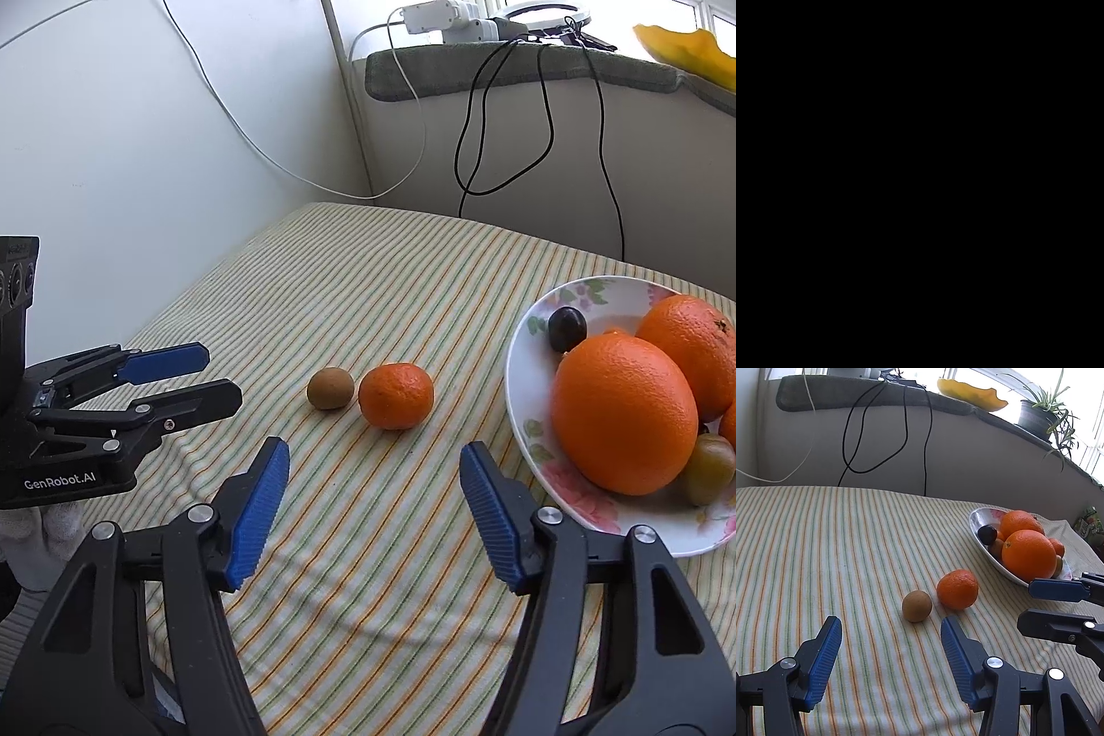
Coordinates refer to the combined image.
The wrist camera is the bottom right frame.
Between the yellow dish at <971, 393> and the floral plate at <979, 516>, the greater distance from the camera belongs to the yellow dish.
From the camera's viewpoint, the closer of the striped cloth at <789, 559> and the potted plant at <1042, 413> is the striped cloth.
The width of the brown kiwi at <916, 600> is 0.025 m.
